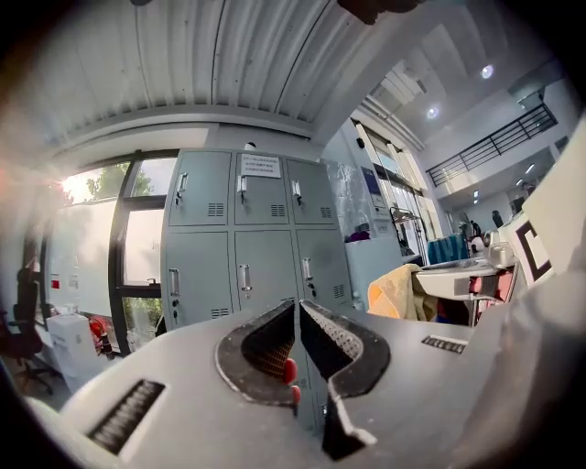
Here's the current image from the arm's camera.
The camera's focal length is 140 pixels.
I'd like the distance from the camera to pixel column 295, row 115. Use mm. 1410 mm
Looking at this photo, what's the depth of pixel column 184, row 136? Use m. 1.021 m
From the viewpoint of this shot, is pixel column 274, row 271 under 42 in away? yes
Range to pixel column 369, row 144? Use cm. 302.2 cm
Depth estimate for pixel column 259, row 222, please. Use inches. 24.3 in
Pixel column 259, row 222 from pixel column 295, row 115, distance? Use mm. 1636 mm
